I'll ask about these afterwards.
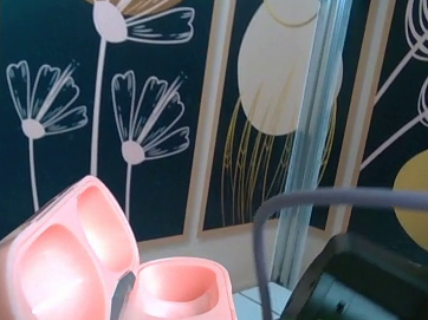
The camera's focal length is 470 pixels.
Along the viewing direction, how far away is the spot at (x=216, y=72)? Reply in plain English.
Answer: 71.6 centimeters.
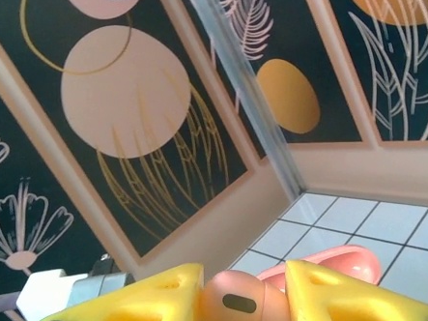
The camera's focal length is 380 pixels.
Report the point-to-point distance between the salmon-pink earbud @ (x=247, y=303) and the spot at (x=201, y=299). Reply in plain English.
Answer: Roughly 1.0 centimeters in a straight line.
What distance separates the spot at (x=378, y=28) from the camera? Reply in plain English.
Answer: Roughly 57.1 centimeters.
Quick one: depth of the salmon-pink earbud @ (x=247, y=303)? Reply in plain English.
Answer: Maybe 8.6 centimeters.
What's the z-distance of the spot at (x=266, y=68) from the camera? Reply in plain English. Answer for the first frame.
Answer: I'd estimate 79.7 centimeters.
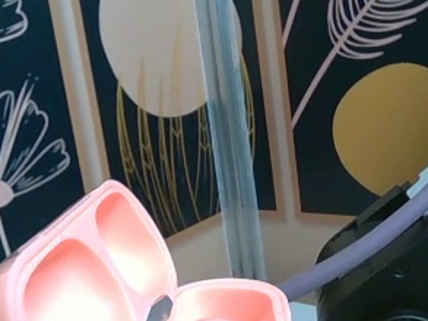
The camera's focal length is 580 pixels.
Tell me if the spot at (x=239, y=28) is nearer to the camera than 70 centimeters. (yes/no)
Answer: No
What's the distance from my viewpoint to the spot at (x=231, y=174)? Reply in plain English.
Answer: It's 89.4 centimeters away.
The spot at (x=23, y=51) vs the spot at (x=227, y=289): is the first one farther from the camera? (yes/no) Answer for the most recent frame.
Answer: Yes
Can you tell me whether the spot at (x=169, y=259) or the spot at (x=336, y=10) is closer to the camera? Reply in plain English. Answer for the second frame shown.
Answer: Going with the spot at (x=336, y=10).
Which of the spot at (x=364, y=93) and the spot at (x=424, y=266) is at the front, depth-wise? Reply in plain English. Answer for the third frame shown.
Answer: Going with the spot at (x=424, y=266).
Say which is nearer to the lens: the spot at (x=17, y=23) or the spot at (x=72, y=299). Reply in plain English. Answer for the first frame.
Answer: Should be the spot at (x=72, y=299).
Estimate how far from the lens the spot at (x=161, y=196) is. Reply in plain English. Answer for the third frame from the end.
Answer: Depth: 69.0 centimeters.
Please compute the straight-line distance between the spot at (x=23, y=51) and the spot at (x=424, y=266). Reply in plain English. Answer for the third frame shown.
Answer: Looks like 53.7 centimeters.
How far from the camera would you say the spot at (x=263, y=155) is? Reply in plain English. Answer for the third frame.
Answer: Roughly 88.1 centimeters.
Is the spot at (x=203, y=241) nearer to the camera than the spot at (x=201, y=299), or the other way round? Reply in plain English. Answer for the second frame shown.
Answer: The spot at (x=201, y=299) sits closer.
